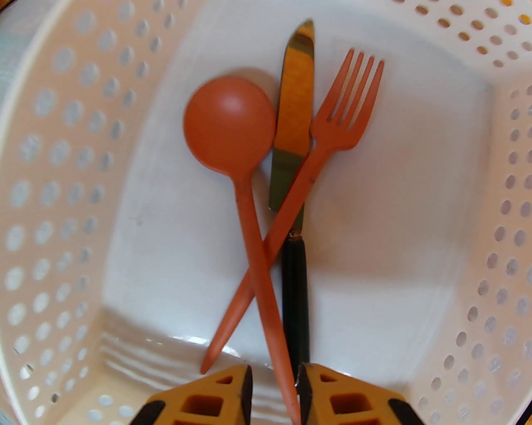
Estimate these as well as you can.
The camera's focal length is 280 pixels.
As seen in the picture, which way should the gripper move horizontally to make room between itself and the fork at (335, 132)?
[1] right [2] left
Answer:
[2]
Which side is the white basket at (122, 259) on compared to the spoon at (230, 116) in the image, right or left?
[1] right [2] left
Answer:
[2]
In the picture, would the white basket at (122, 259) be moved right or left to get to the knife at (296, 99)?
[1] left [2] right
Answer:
[2]
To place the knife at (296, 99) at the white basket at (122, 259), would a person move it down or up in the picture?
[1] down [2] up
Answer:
[1]
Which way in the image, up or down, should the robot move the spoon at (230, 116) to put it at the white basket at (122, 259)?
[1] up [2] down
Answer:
[2]
